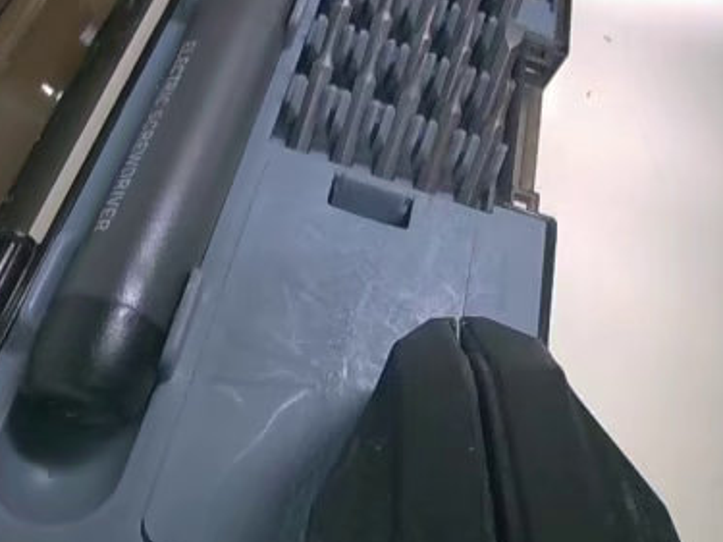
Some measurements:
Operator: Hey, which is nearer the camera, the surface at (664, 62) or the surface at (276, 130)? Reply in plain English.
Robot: Closer: the surface at (276, 130)
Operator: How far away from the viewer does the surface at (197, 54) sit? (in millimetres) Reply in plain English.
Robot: Maybe 130 millimetres.
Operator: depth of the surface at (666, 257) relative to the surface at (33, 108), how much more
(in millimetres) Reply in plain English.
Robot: The surface at (666, 257) is farther by 35 millimetres.
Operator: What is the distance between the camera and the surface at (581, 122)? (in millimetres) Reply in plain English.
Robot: Roughly 181 millimetres.
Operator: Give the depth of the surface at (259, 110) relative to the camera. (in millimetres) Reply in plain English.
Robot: Roughly 130 millimetres from the viewpoint.
